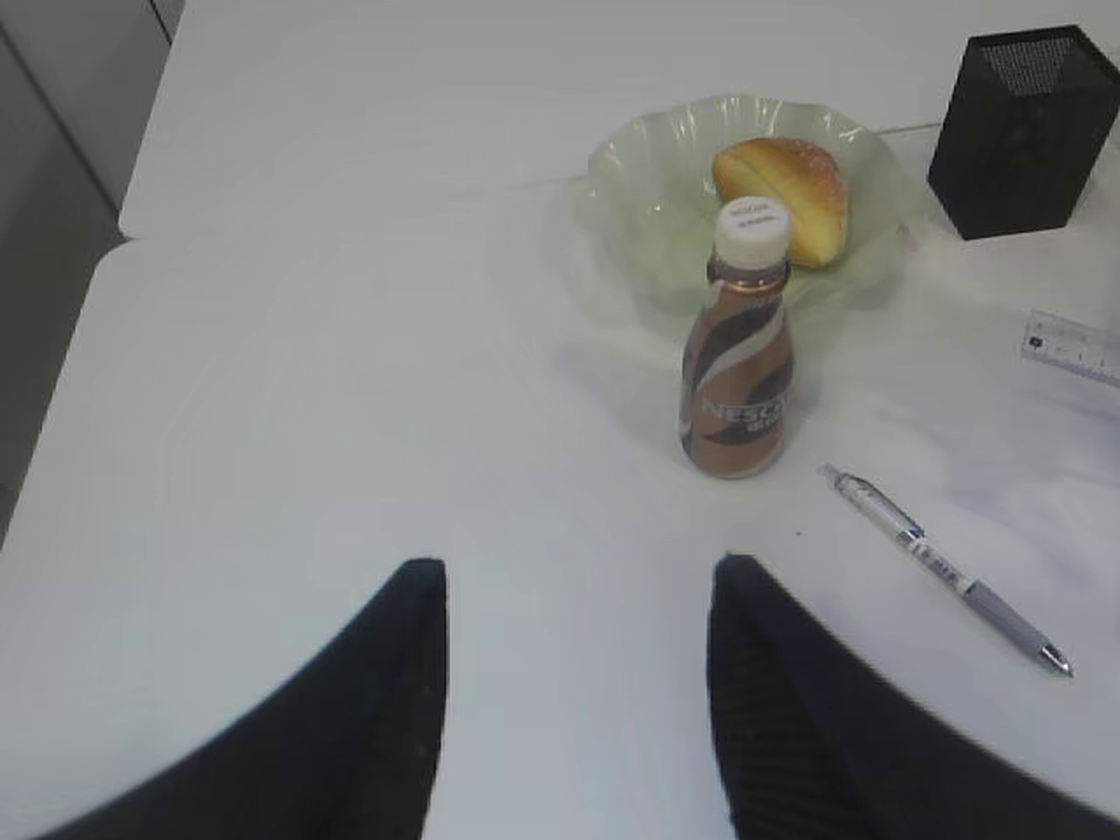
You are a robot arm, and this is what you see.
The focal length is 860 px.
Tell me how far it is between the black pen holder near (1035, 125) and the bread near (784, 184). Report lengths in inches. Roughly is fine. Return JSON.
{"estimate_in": 6}
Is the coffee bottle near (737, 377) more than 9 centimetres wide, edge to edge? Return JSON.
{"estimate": false}
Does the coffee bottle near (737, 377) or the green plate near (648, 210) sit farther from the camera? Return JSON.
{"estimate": "green plate"}
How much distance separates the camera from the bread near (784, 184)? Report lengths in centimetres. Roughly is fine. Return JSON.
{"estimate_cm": 55}
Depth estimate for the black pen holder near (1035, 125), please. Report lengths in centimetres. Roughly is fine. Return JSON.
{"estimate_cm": 52}
